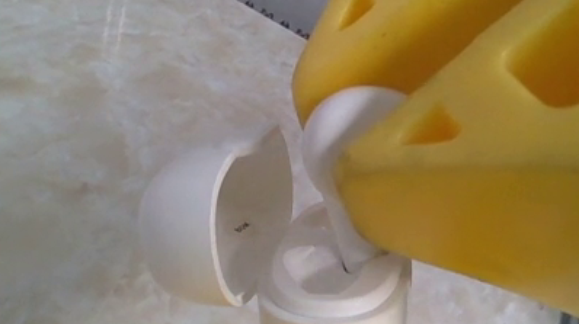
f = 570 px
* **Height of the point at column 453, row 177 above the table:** 27.7 cm.
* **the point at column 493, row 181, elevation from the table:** 28.0 cm.
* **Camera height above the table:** 30.6 cm.
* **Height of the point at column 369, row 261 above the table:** 25.3 cm.
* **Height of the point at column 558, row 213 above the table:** 28.0 cm.
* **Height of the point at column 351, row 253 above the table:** 25.4 cm.
